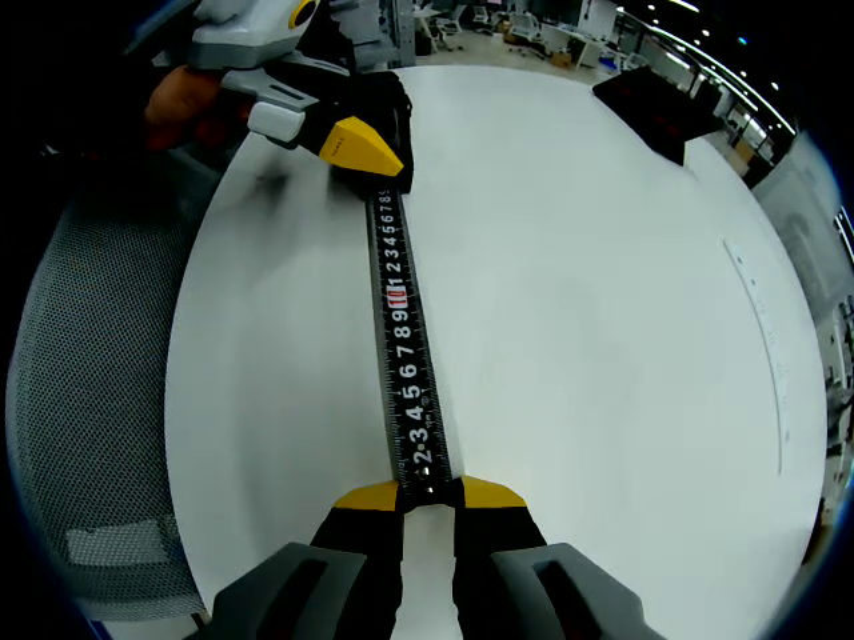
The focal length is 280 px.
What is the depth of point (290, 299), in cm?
16.0
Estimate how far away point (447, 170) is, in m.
0.197
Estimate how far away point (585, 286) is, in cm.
16.3
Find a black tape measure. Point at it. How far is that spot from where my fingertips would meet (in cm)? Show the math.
Where the fingertips would meet: at (440, 467), depth ≈ 12.5 cm
Black tape measure: at (414, 412), depth ≈ 11.8 cm
Ahead = object depth - fingertip depth = 11.8 - 12.5 = -0.7 cm
Right of the fingertips ≈ -1.1 cm
Down from the fingertips ≈ -3.0 cm
Straight-line distance = √(ahead² + right² + down²) = √((-0.7)² + (-1.1)² + (-3.0)²) = 3.3 cm
